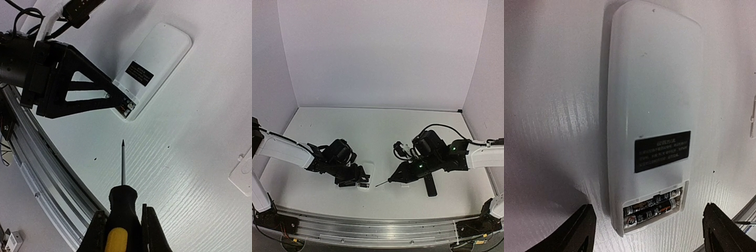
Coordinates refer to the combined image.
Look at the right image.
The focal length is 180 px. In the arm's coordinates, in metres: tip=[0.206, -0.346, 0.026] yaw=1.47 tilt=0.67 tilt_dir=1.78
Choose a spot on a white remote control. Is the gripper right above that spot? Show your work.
White remote control: pixel (653, 94)
Going straight down, the gripper lands at: (640, 208)
Gap right in the image ~ 0.005 m
Gap up in the image ~ 0.066 m
Image right, in the arm's axes = (cos(yaw), sin(yaw)) = (cos(1.47), sin(1.47)) = (0.101, 0.995)
Image up, in the arm's axes = (-sin(yaw), cos(yaw)) = (-0.995, 0.101)
Move = gap right * image right + gap up * image up = 0.005 * (0.101, 0.995) + 0.066 * (-0.995, 0.101) = (-0.065, 0.012) m
Target = tip + move = (0.206, -0.346) + (-0.065, 0.012) = (0.141, -0.334) m
Distance to move = sqrt((-0.065)**2 + 0.012**2) = 0.066 m
Lined up (within 0.02 m)? 0.066 >= 0.02, so no
